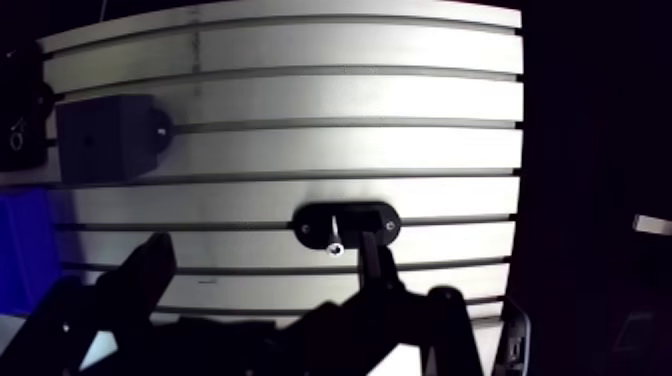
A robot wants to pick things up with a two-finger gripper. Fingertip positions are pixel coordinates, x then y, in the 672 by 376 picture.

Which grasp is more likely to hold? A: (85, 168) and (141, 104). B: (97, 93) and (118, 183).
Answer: B

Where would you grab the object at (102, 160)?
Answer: [[112, 88], [119, 184]]

